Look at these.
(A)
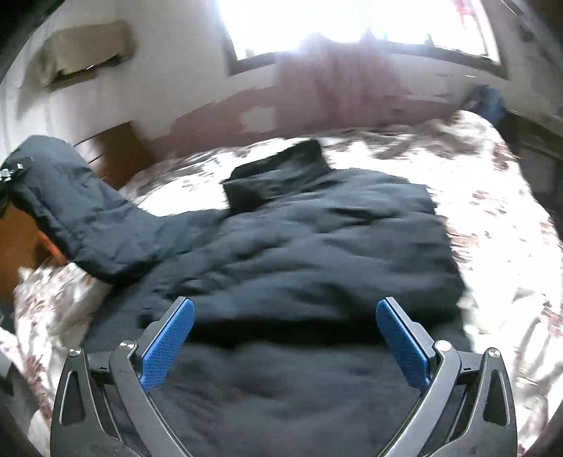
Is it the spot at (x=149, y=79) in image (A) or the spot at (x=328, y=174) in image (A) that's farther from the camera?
The spot at (x=149, y=79) in image (A).
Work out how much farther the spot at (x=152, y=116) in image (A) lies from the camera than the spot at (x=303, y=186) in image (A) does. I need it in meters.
Roughly 0.834 m.
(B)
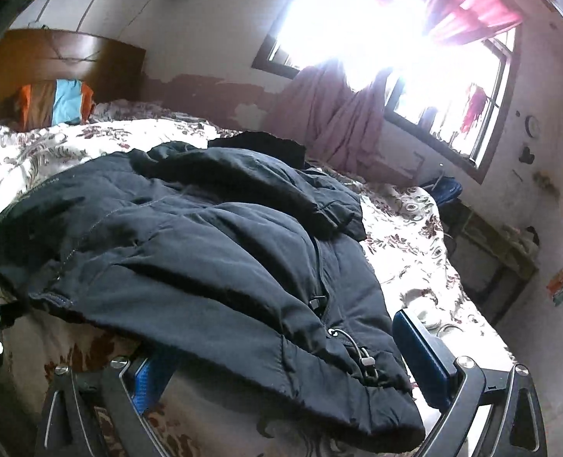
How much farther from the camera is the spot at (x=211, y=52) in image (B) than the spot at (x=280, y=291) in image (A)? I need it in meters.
1.075 m.
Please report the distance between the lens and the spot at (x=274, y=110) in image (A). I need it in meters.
Roughly 1.104 m.
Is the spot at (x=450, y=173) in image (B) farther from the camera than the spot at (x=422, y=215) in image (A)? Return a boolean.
True
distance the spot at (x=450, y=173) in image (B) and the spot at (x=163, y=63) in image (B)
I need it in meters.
Roughly 2.252 m.
